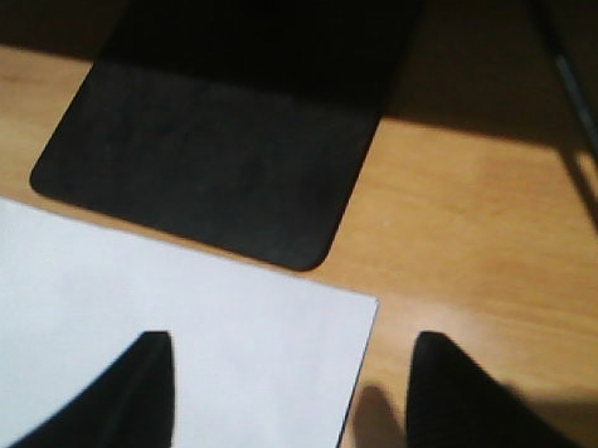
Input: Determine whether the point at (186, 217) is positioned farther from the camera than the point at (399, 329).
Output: yes
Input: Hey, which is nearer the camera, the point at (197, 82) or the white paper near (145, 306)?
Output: white paper near (145, 306)
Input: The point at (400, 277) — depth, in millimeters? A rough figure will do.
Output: 260
